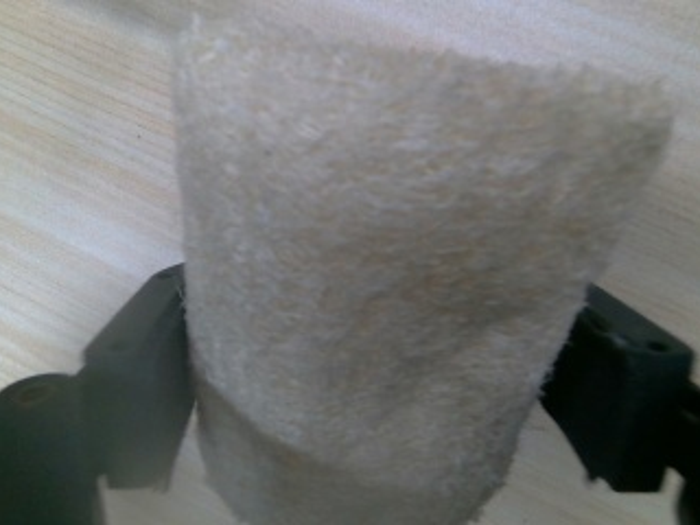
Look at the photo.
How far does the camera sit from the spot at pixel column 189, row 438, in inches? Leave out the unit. 5.4
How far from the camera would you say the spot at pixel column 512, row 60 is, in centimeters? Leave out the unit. 10.2
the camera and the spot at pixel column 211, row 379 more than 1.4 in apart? Yes.
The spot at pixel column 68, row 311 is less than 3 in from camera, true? No.
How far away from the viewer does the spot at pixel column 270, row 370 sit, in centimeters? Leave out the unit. 6.5
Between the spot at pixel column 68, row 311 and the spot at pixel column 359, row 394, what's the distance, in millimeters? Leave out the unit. 110
